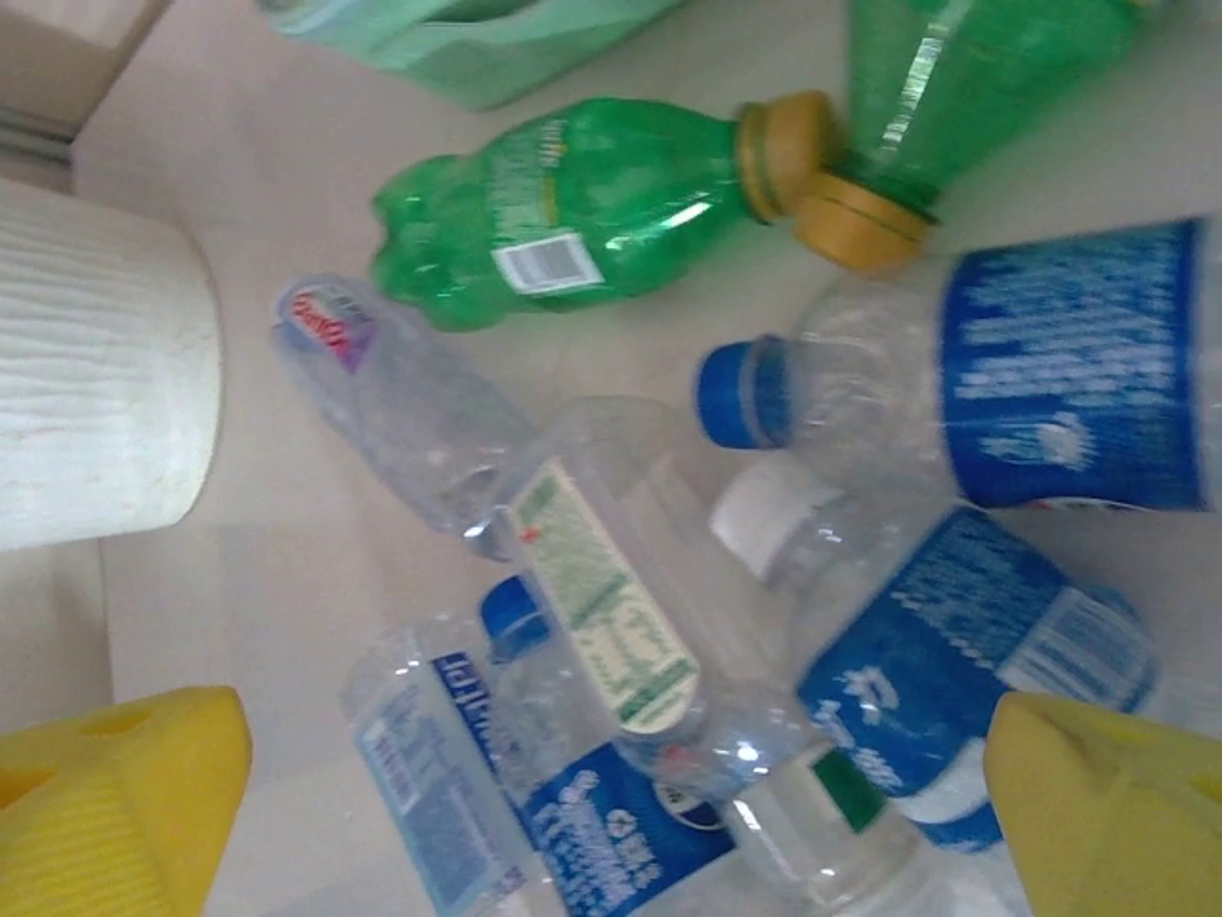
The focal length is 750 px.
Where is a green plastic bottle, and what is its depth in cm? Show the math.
Location: (592, 201)
Opposite edges: (581, 103), (624, 297)
Size in pixels = √((624 − 581)² + (297 − 103)²) = 199 px
True size ≈ 5.5 cm
Distance from the camera = focal length × true size / size in pixels = 750 × 5.5 / 199 = 20.7 cm
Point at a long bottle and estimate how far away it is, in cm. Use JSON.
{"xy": [1045, 371], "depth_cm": 13.4}
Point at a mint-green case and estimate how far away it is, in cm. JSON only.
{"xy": [478, 52], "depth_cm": 25.8}
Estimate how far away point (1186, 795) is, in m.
0.067
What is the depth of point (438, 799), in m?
0.256
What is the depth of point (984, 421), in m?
0.143
